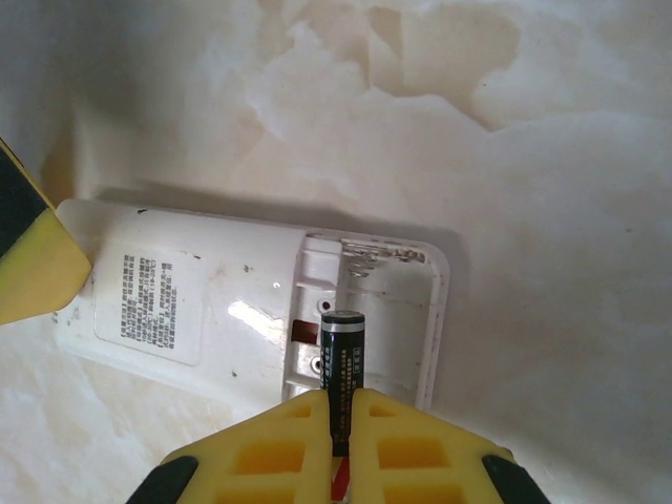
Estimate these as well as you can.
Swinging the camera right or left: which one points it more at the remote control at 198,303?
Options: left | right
left
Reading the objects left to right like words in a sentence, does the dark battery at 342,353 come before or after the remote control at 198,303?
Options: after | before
after
